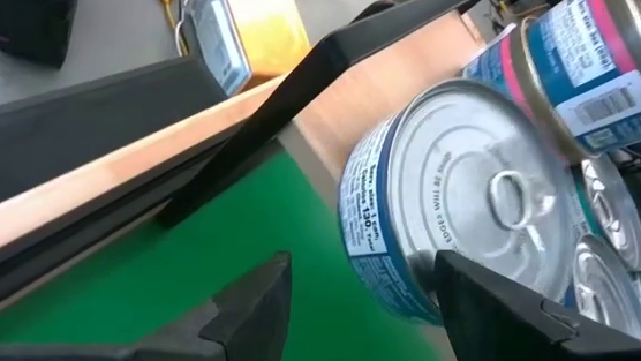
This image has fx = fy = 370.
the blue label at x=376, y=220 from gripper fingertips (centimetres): 1.4
